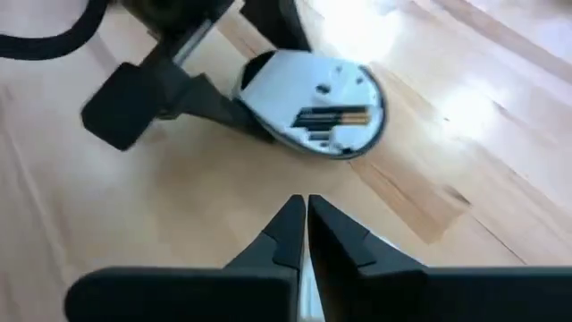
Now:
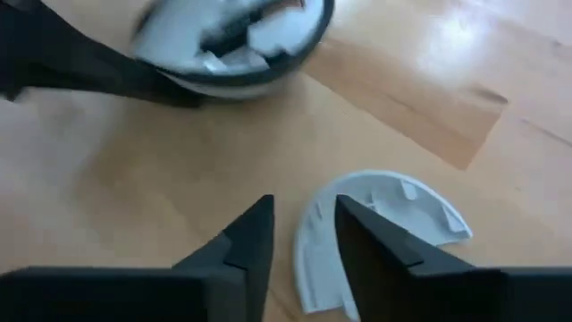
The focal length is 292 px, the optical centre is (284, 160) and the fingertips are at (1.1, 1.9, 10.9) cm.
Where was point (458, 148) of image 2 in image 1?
[429, 229]
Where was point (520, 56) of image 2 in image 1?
[487, 176]
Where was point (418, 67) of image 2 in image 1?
[416, 167]
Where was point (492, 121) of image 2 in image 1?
[456, 215]
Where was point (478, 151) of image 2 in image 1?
[442, 235]
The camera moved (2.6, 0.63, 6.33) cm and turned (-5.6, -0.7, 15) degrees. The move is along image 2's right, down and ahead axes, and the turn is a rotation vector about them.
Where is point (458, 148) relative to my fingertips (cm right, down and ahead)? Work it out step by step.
Same point in image 1: (429, 229)
Lens distortion: small
Corrected for the turn = (429, 229) rotated by (5.6, 0.7, -15) degrees = (441, 160)
Shift in x = 441 − 458 = -17 px
Pixels from centre = 441 − 284 = 157 px
Depth = (focal length × move right − pixels from centre × move ahead) / shift = (292 × 2.6 − 157 × 6.33) / (-17) = (759.2 − 993.81) / (-17) = -234.61 / (-17) = 13.8 cm
Right of the camera = (x − centre x) × depth / focal length = (458 − 284) × 13.8 / 292 = 8.2 cm
Down from the camera = (y − centre y) × depth / focal length = (148 − 160) × 13.8 / 292 = -0.6 cm
Offset = (right, down, depth) − fingertips = (8.2, -0.6, 13.8) − (1.1, 1.9, 10.9) = (7.1, -2.5, 2.9) cm
Is that point where the fingertips would close? no
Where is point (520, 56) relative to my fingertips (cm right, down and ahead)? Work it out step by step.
Same point in image 1: (487, 176)
Lens distortion: small
Corrected for the turn = (487, 176) rotated by (5.6, 0.7, -15) degrees = (487, 93)
Shift in y = 93 − 56 = 37 px
Pixels from centre = 93 − 160 = -67 px
Depth = (focal length × move down − pixels from centre × move ahead) / shift = (292 × 0.63 − (-67) × 6.33) / 37 = (183.96 − (-424.11)) / 37 = 608.07 / 37 = 16.4 cm
Right of the camera ≈ 13.5 cm
Down from the camera ≈ -5.9 cm
Offset = (right, down, depth) − fingertips = (13.5, -5.9, 16.4) − (1.1, 1.9, 10.9) = (12.4, -7.8, 5.5) cm
Is that point where the fingertips would close? no
